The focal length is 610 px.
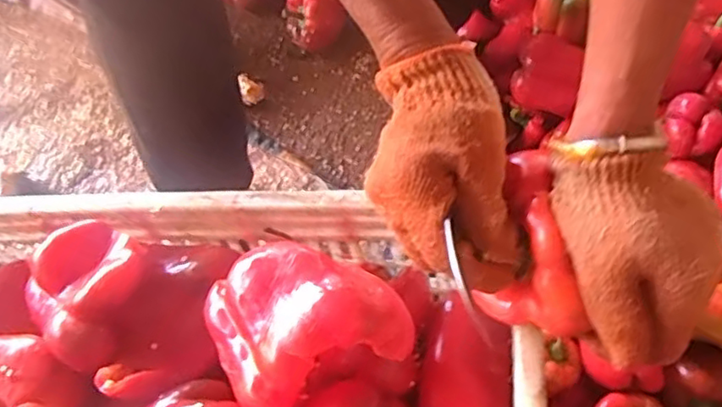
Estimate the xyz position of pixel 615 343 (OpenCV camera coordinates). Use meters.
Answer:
(0.131, 0.072, 0.297)

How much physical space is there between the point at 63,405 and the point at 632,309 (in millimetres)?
375

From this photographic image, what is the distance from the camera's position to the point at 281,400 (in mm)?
386

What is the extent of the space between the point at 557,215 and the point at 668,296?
0.225 ft

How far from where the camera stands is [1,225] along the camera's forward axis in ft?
1.663

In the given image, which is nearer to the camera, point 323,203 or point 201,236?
point 323,203

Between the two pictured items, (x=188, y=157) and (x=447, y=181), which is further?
(x=188, y=157)

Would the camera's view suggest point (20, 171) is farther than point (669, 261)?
Yes

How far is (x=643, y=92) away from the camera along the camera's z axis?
30.1 centimetres

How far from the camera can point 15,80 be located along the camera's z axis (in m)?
0.977

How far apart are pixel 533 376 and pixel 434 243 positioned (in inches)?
3.82

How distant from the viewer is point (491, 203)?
321mm

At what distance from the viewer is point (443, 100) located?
1.087ft

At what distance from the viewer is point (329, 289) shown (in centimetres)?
39.1

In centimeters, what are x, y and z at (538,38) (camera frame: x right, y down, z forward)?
(23.7, -21.6, 80.2)

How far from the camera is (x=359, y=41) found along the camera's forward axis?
0.963 meters

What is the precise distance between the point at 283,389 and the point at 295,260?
0.272 feet

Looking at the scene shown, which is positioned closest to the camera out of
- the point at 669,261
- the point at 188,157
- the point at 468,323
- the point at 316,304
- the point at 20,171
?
the point at 669,261

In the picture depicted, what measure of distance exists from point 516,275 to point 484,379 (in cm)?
12.2

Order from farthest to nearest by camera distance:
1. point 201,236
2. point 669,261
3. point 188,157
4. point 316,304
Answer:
point 188,157
point 201,236
point 316,304
point 669,261

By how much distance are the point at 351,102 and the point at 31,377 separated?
610mm

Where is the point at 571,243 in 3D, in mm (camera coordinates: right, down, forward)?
(109, 21, 305)

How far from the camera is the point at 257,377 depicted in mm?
390
